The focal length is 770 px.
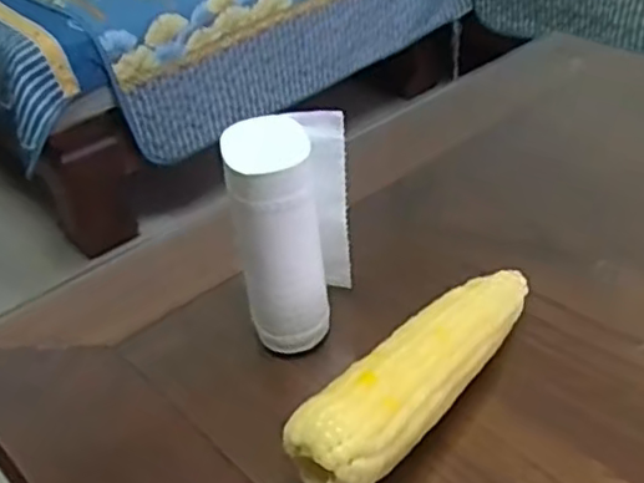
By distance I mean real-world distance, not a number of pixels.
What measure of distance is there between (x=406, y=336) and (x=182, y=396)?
0.156 meters

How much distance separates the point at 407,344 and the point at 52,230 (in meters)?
1.224

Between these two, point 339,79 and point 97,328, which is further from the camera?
point 339,79

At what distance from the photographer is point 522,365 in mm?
473

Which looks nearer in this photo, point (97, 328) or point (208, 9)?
point (97, 328)

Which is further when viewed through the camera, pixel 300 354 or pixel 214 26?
pixel 214 26

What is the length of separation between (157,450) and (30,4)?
0.984 metres

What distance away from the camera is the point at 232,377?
50.6 cm

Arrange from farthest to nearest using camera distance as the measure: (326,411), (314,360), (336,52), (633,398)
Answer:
(336,52)
(314,360)
(633,398)
(326,411)

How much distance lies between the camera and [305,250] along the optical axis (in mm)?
471

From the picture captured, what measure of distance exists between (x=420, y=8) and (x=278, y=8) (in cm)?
38.8

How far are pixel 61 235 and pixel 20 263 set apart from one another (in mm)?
99

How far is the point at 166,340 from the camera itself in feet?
1.780

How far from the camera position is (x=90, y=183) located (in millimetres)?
1349

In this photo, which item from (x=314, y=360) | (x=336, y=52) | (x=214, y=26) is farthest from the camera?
(x=336, y=52)

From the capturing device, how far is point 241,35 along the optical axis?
1352mm

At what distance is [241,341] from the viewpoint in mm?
531

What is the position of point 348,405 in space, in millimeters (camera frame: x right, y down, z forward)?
(14, 86, 401)

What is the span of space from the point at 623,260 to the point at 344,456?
291 mm

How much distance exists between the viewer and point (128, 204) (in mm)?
1400

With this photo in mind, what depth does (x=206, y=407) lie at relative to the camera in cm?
48.8

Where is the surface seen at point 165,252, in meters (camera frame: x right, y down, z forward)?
(-0.126, 0.009, 0.621)

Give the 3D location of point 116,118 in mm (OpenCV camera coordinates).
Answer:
(-347, -207, 1307)
